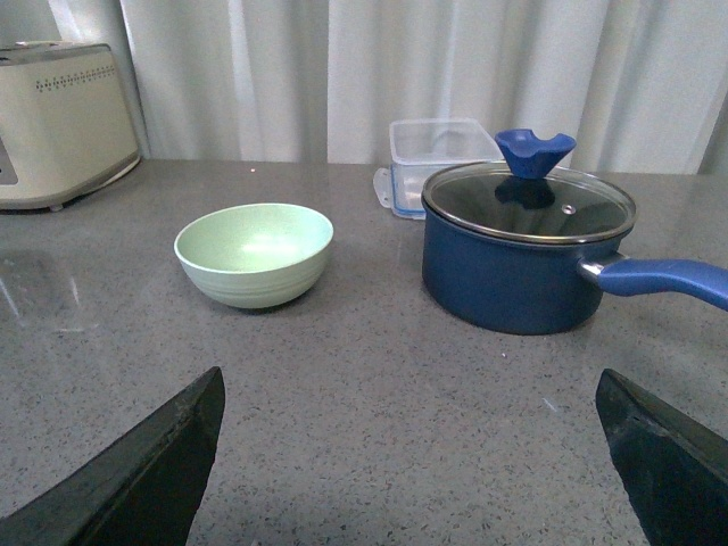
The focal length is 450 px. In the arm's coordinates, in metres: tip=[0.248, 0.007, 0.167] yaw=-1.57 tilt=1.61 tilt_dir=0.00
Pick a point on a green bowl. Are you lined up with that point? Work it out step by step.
Green bowl: pixel (254, 256)
Spot straight below the gripper: below the image
Error right in the image: about -0.120 m
Error up in the image: about 0.328 m
Image right, in the arm's axes = (cos(yaw), sin(yaw)) = (cos(-1.57), sin(-1.57)) = (0.001, -1.000)
Image up, in the arm's axes = (-sin(yaw), cos(yaw)) = (1.000, 0.001)
Move = error right * image right + error up * image up = -0.120 * (0.001, -1.000) + 0.328 * (1.000, 0.001) = (0.328, 0.120) m
Target = tip + move = (0.248, 0.007) + (0.328, 0.120) = (0.576, 0.127) m
Length of the move = sqrt(0.328^2 + 0.120^2) = 0.349 m
Lined up (within 0.02 m)? 0.349 >= 0.02, so no
